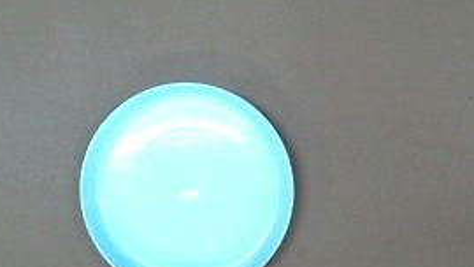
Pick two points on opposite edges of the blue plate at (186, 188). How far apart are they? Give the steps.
Physical size ~ 18.7 cm
Opposite edges: (79, 190), (295, 190)
Size in the image = 295 - 79 = 216 px
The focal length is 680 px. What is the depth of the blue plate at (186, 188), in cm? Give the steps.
Distance from the camera = focal length * physical size / size in the image = 680 * 18.7 / 216 = 58.9 cm
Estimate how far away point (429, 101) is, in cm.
59.8
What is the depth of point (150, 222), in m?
0.599
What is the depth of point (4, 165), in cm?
60.6
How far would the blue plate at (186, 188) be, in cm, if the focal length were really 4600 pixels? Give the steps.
Distance from the camera = focal length * physical size / size in the image = 4600 * 18.7 / 216 = 398.2 cm
